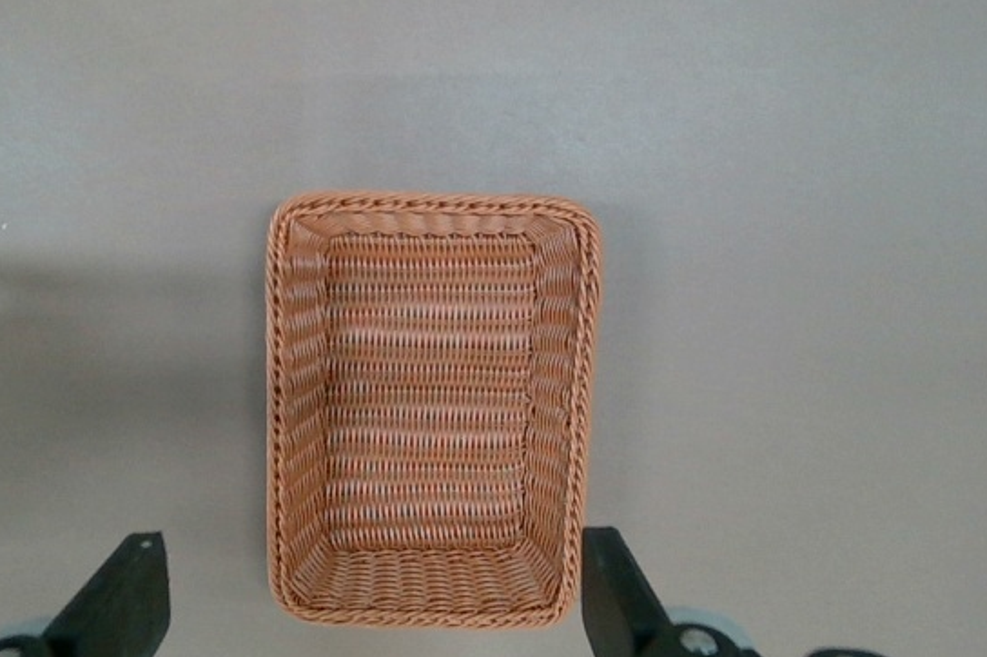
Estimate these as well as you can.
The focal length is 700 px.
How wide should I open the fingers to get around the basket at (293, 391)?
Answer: 24.3 centimeters.
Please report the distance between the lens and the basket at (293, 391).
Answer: 54.2 centimeters.
